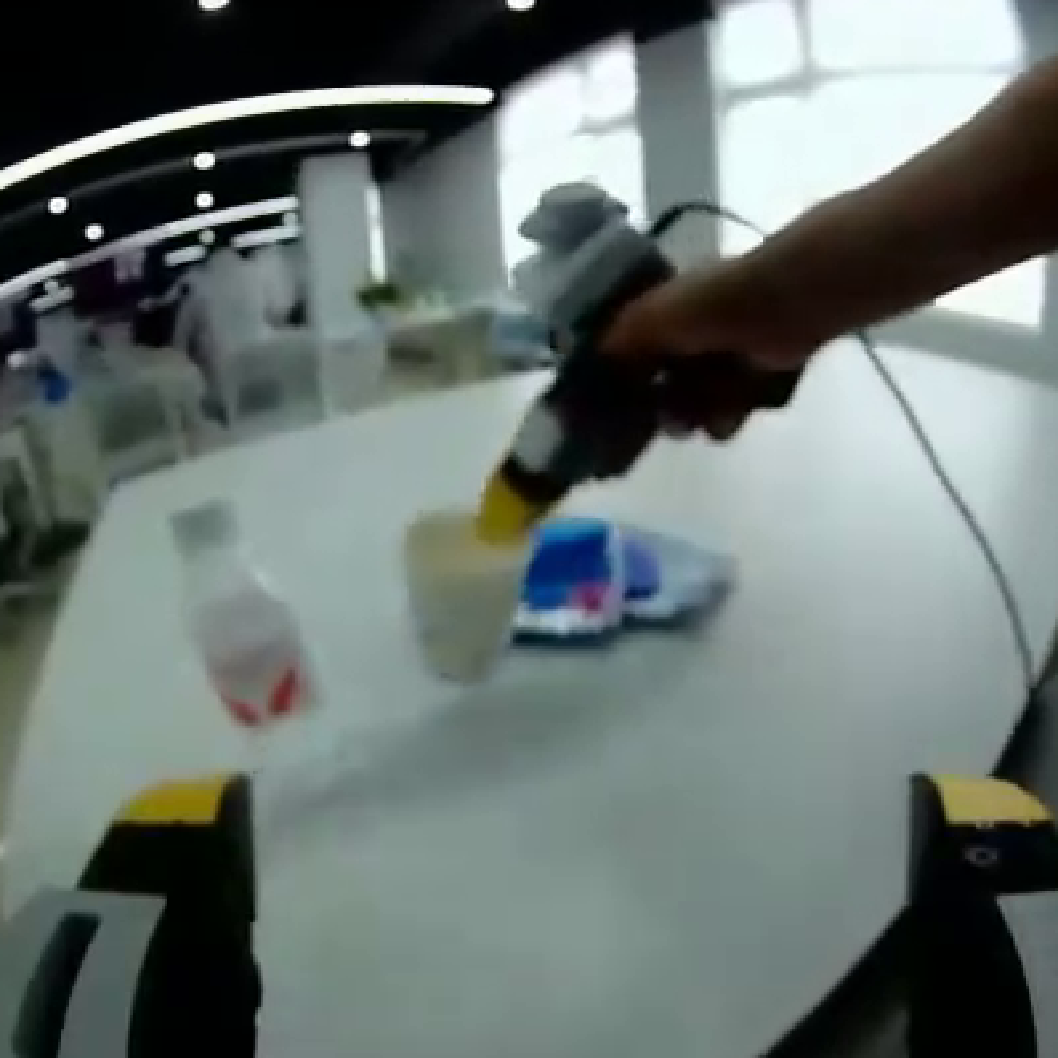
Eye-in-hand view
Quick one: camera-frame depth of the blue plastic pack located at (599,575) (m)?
0.420 metres
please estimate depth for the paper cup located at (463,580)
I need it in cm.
29.1 centimetres
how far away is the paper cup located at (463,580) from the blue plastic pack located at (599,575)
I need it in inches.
5.9 inches
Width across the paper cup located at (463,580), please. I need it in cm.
6.1 centimetres
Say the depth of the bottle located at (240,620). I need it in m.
0.226 metres
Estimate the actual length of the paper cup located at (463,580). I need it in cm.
8.9 centimetres
